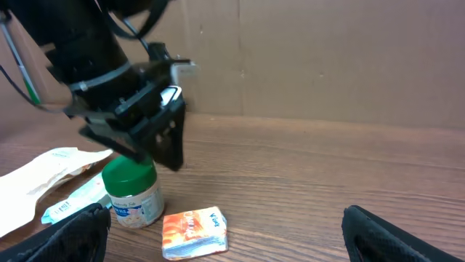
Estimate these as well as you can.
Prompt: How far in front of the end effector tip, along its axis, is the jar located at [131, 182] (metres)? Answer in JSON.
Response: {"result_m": 0.162}

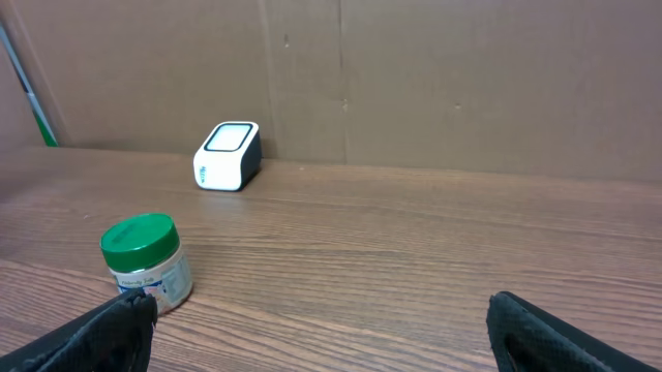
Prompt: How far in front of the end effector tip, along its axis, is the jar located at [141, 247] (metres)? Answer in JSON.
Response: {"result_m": 0.175}

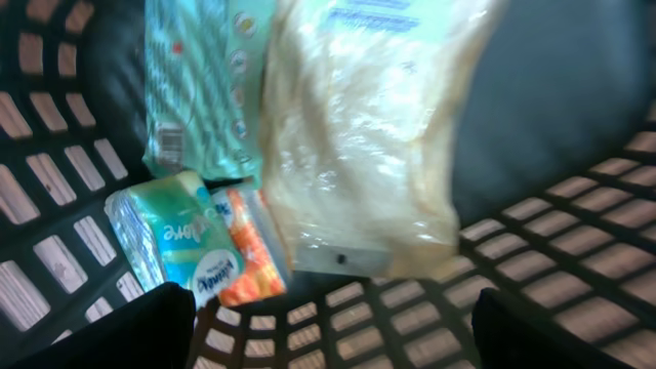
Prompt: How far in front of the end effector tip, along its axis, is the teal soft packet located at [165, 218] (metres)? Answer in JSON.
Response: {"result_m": 0.082}

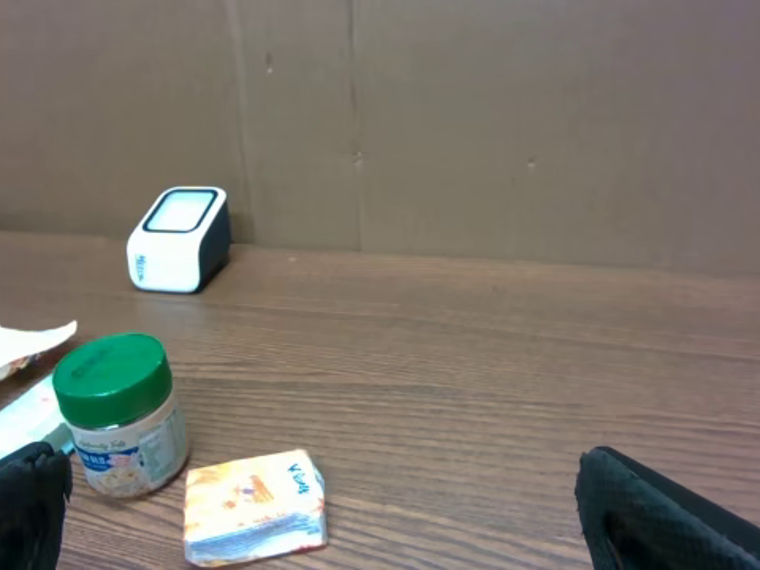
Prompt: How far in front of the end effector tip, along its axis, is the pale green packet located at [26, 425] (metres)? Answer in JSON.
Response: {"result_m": 0.208}

